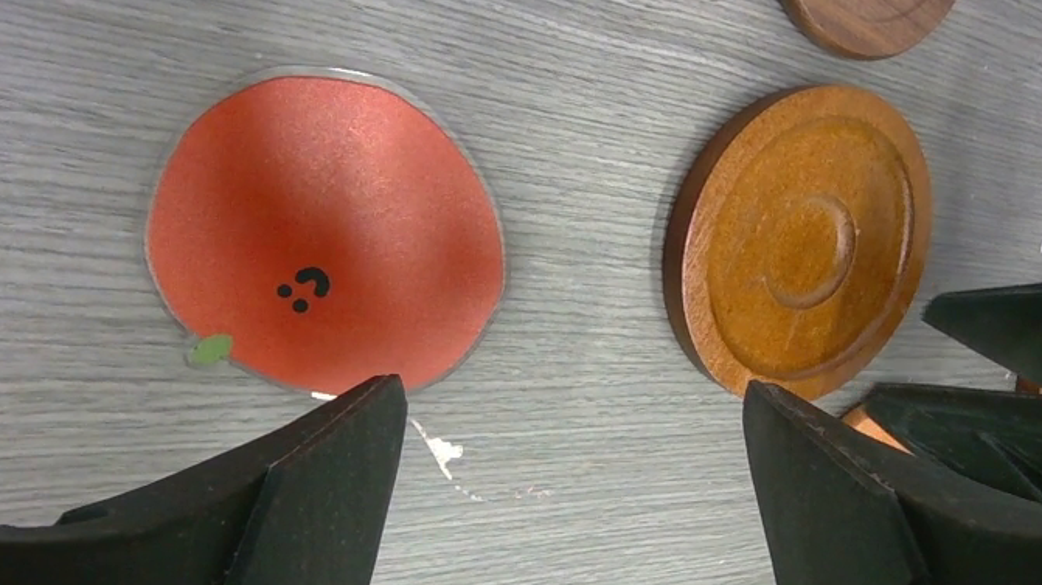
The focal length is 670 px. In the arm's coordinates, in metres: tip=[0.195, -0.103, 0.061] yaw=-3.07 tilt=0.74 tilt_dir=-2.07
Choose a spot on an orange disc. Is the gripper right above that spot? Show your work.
Orange disc: pixel (325, 230)
Where the gripper would land: (493, 331)
Error right in the image ≈ -0.043 m
Error up in the image ≈ 0.033 m
Image right, in the arm's axes = (cos(yaw), sin(yaw)) = (cos(-3.07), sin(-3.07)) = (-0.997, -0.072)
Image up, in the arm's axes = (-sin(yaw), cos(yaw)) = (0.072, -0.997)
Move = error right × image right + error up × image up = -0.043 × (-0.997, -0.072) + 0.033 × (0.072, -0.997) = (0.045, -0.030) m
Goal = tip + move = (0.195, -0.103) + (0.045, -0.030) = (0.240, -0.133) m
Length of the move = √(0.045² + (-0.030)²) = 0.054 m
Lined up (within 0.02 m)? 0.054 ≥ 0.02, so no
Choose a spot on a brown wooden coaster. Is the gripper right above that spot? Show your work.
Brown wooden coaster: pixel (800, 214)
Where the gripper would land: (493, 331)
Error right in the image ≈ 0.105 m
Error up in the image ≈ 0.030 m
Image right, in the arm's axes = (cos(yaw), sin(yaw)) = (cos(-3.07), sin(-3.07)) = (-0.997, -0.072)
Image up, in the arm's axes = (-sin(yaw), cos(yaw)) = (0.072, -0.997)
Move = error right × image right + error up × image up = 0.105 × (-0.997, -0.072) + 0.030 × (0.072, -0.997) = (-0.103, -0.037) m
Goal = tip + move = (0.195, -0.103) + (-0.103, -0.037) = (0.092, -0.140) m
Length of the move = √((-0.103)² + (-0.037)²) = 0.109 m
Lined up (within 0.02 m)? 0.109 ≥ 0.02, so no
